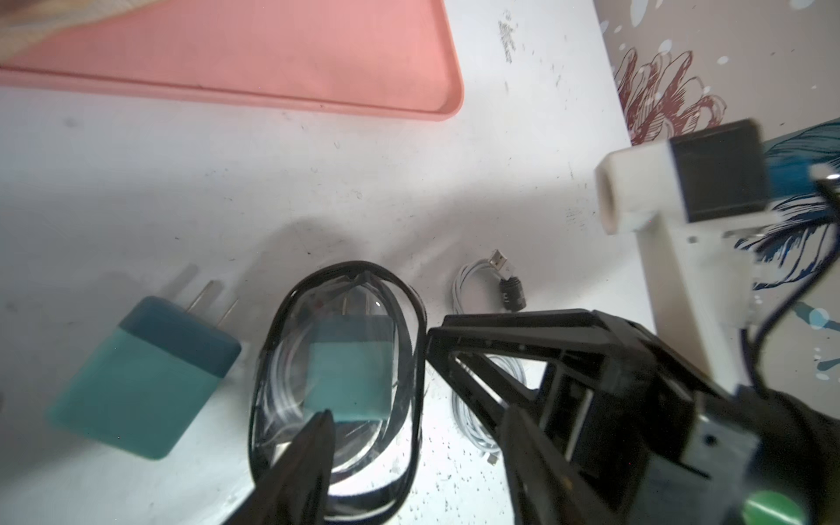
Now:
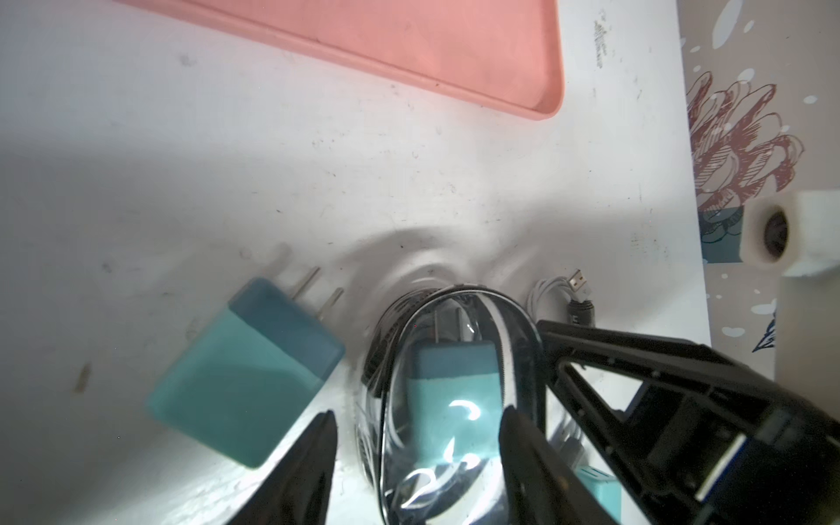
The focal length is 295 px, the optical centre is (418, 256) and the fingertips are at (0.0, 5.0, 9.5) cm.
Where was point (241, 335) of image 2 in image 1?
[131, 347]
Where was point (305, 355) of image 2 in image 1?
[199, 357]
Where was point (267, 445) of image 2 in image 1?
[169, 438]
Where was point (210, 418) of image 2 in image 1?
[107, 420]
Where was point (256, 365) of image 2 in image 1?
[150, 372]
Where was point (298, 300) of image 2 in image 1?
[194, 311]
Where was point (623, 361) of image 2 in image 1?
[498, 341]
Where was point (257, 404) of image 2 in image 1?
[154, 404]
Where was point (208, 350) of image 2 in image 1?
[100, 363]
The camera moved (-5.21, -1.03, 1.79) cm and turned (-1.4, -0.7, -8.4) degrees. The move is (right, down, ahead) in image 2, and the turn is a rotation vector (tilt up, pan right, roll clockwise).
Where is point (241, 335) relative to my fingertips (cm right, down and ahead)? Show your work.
Match in image 1: (131, 347)
Lens distortion: small
Corrected for the turn = (131, 347) rotated by (1.4, 0.7, 8.4) degrees = (130, 296)
Disparity in x = 130 - 241 = -111 px
Pixels from centre = 130 - 418 = -288 px
Depth = (focal length * move right - pixels from centre * move ahead) / disparity = (295 * (-5.21) - (-288) * 1.79) / (-111) = (-1536.95 - (-515.52)) / (-111) = -1021.43 / (-111) = 9.2 cm
Right of the camera: about -5.5 cm
Down from the camera: about 2.3 cm
Offset = (right, down, depth) - fingertips = (-5.5, 2.3, 9.2) - (0.0, 5.0, 9.5) = (-5.5, -2.7, -0.3) cm
Between the fingers? no
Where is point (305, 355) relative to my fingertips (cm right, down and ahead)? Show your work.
Match in image 1: (199, 357)
Lens distortion: small
Corrected for the turn = (199, 357) rotated by (1.4, 0.7, 8.4) degrees = (194, 316)
Disparity in x = 194 - 305 = -111 px
Pixels from centre = 194 - 418 = -224 px
Depth = (focal length * move right - pixels from centre * move ahead) / disparity = (295 * (-5.21) - (-224) * 1.79) / (-111) = (-1536.95 - (-400.96)) / (-111) = -1135.99 / (-111) = 10.2 cm
Right of the camera: about -3.9 cm
Down from the camera: about 3.2 cm
Offset = (right, down, depth) - fingertips = (-3.9, 3.2, 10.2) - (0.0, 5.0, 9.5) = (-3.9, -1.8, 0.7) cm
Between the fingers? no
